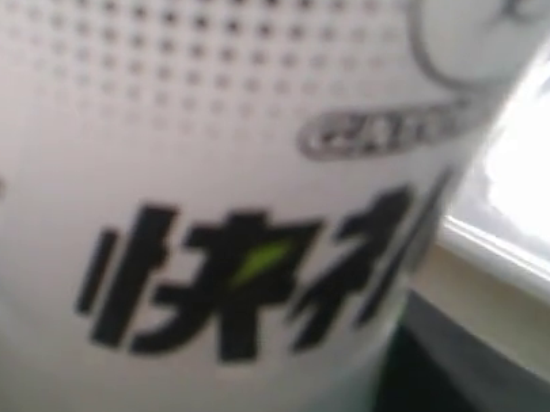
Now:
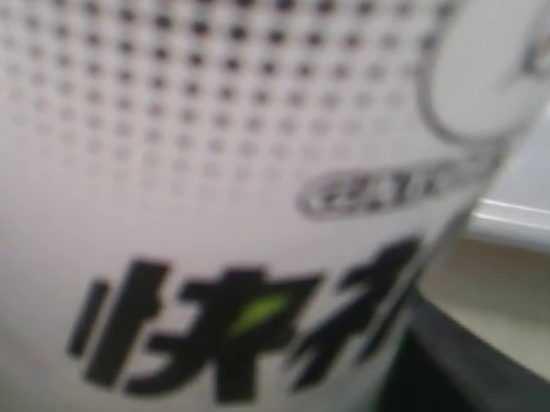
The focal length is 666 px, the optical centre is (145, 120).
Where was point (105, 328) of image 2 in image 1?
moved
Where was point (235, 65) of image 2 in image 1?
moved
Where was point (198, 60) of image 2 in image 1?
moved
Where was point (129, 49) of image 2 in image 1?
moved
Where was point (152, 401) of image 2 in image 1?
moved
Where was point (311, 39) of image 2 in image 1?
moved
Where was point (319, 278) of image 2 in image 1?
moved
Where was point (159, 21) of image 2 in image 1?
moved
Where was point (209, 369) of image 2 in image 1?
moved
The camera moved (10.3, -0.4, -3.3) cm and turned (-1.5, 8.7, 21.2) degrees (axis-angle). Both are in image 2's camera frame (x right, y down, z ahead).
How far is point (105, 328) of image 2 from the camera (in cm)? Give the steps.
In image 1: it moved, so can't triangulate
Estimated depth ≈ 6.1 cm
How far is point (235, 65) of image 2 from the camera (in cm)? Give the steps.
In image 1: it moved, so can't triangulate
Estimated depth ≈ 4.9 cm
